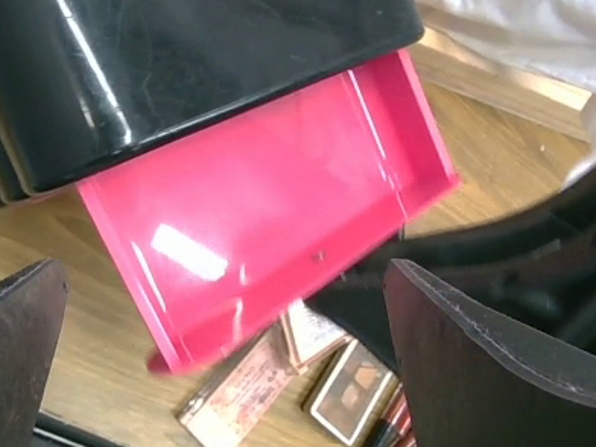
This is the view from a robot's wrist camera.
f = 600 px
Estimate the camera's range to point [540, 90]. [mm] Tell me briefly.
Close to 534 millimeters.
how far away is point [364, 87] from point [93, 166]
[mm] Tell me briefly.
164 millimeters
Is point [312, 148] nearer the camera than point [469, 272] is?
No
